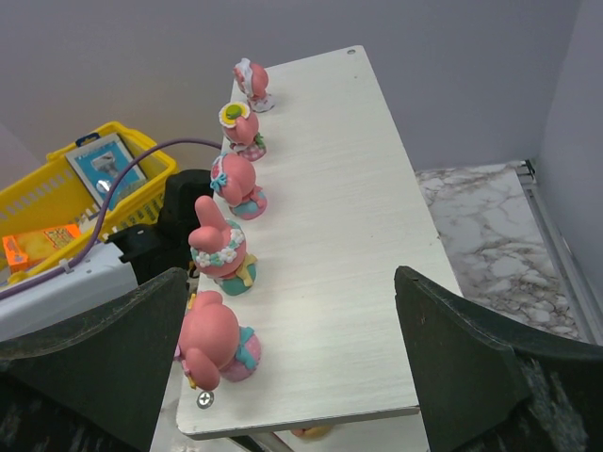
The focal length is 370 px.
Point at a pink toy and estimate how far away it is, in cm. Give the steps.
Location: (250, 74)
Edges: (242, 59), (267, 109)
Apparent size = √((267 − 242)² + (109 − 59)²) = 56 px
Actual size ≈ 6.6 cm
Distance from the camera = focal length × actual size / apparent size = 370 × 6.6 / 56 = 43.6 cm
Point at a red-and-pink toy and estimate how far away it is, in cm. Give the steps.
Location: (219, 244)
Edges: (198, 268), (240, 227)
Apparent size = √((240 − 198)² + (268 − 227)²) = 59 px
Actual size ≈ 4.1 cm
Distance from the camera = focal length × actual size / apparent size = 370 × 4.1 / 59 = 25.7 cm
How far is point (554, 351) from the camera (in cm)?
6.3
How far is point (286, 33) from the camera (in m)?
0.666
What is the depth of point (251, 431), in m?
0.229
